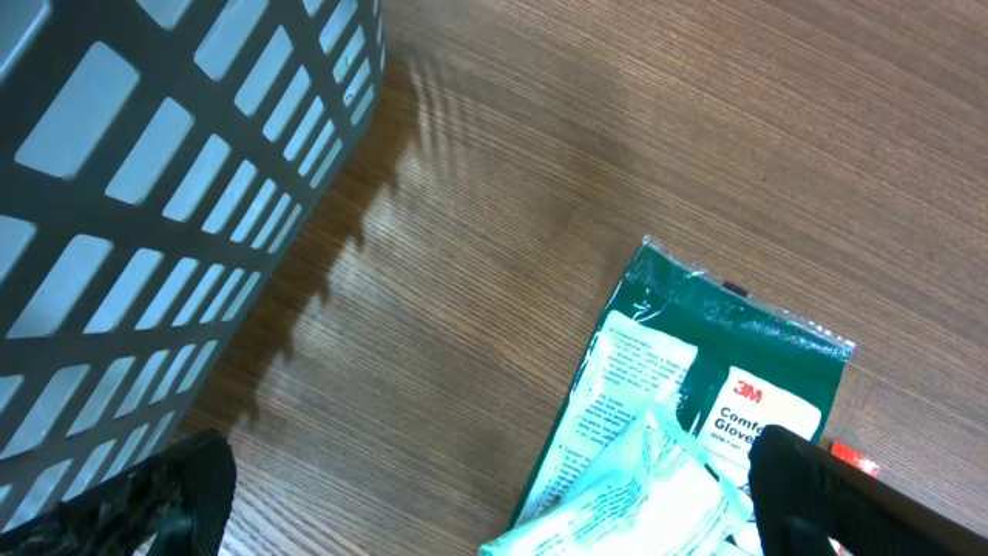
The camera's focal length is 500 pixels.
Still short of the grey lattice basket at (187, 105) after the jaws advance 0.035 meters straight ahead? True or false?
True
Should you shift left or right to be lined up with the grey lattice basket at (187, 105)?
Should be left.
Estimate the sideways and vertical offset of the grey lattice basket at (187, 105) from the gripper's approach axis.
Shift 0.074 meters left and 0.057 meters up.
